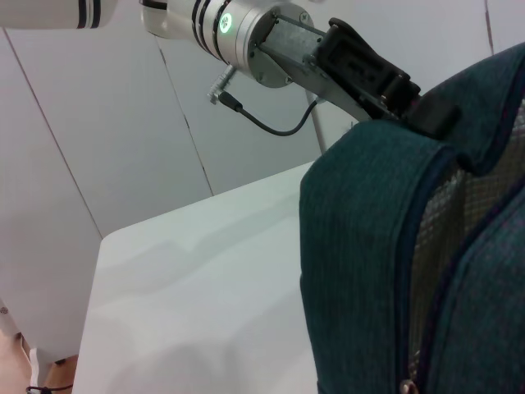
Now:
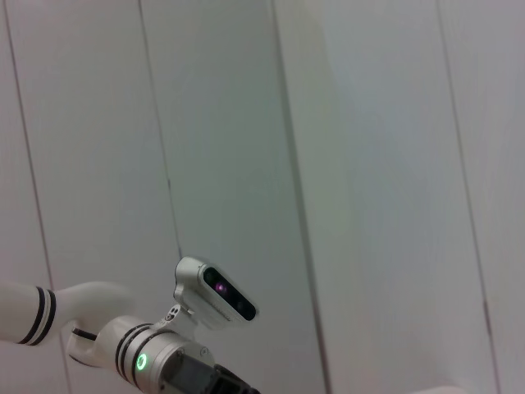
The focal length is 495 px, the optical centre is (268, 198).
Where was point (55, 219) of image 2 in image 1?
[21, 30]
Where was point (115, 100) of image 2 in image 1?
out of view
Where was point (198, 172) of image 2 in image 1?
out of view
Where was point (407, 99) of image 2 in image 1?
out of view
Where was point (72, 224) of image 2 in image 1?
[41, 33]
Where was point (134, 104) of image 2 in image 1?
out of view
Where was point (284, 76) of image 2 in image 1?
out of view
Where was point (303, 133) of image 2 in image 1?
out of view
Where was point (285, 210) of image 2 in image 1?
out of view
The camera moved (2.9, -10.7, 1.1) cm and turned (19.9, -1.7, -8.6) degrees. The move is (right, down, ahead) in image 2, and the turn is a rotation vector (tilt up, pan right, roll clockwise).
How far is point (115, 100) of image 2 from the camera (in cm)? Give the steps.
Same point in image 1: out of view, so can't triangulate
Estimated depth ~ 134.9 cm
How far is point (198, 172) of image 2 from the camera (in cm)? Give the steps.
Same point in image 1: out of view, so can't triangulate
Estimated depth ~ 136.8 cm
